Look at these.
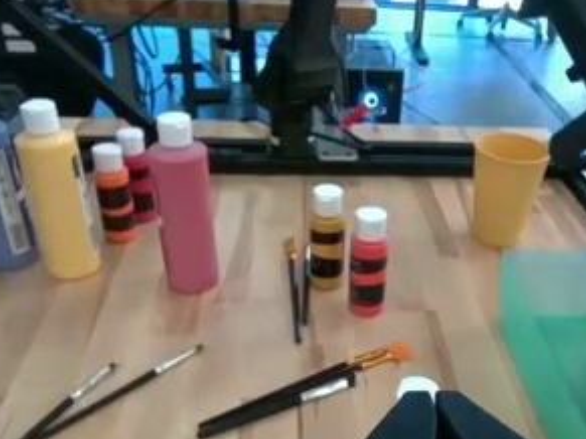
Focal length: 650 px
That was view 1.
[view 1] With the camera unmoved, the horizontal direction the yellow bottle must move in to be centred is right.
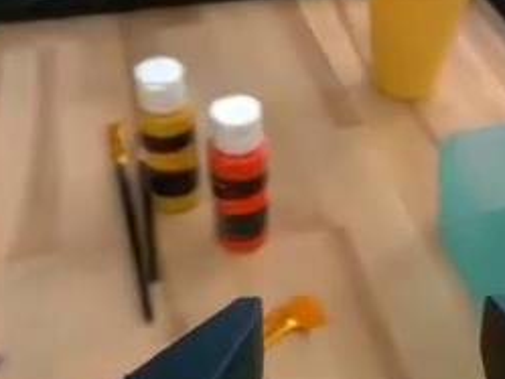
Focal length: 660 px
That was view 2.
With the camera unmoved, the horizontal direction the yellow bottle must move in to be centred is right.
